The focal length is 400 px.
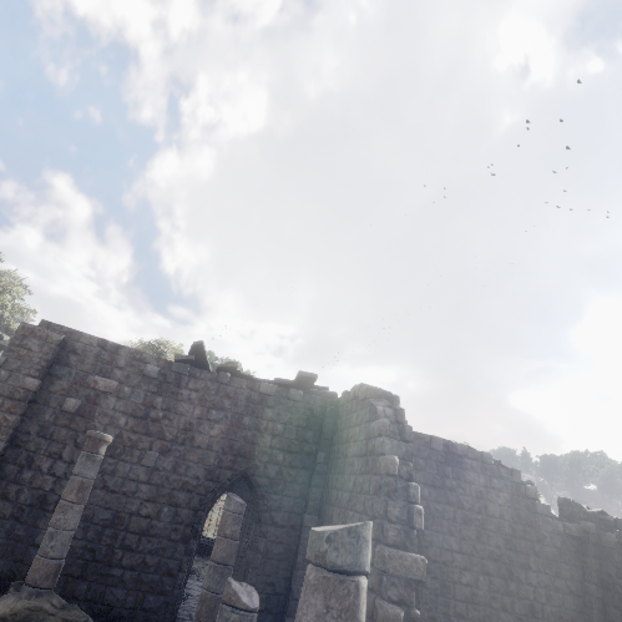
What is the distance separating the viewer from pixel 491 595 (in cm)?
1306

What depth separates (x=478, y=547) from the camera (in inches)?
531

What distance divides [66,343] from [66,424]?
8.17 feet

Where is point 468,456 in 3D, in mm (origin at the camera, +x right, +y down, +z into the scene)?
(5438, 5144, 14608)

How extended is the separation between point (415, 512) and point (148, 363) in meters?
8.95

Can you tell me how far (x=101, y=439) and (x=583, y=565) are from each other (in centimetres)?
1574

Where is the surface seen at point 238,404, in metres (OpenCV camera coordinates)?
(-2.43, 3.10, 13.04)

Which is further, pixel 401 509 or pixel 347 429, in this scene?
pixel 347 429

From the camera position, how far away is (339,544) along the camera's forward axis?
3157 mm

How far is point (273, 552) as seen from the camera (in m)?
11.7

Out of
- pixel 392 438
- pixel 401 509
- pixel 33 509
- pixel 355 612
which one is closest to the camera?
pixel 355 612

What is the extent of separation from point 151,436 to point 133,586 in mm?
3764

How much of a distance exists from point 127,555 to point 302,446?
5702mm

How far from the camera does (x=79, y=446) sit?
1121cm

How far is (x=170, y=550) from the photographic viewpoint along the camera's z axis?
1099cm

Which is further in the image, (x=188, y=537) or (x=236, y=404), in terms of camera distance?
(x=236, y=404)

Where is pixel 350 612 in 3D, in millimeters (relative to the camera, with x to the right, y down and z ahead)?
(273, 2189, 2979)

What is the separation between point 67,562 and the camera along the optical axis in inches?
402

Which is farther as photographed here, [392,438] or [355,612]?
[392,438]

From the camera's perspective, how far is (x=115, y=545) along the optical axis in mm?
10656

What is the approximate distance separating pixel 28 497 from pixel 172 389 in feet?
15.2

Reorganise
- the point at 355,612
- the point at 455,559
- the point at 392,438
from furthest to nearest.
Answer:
1. the point at 455,559
2. the point at 392,438
3. the point at 355,612

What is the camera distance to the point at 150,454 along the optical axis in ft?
38.3
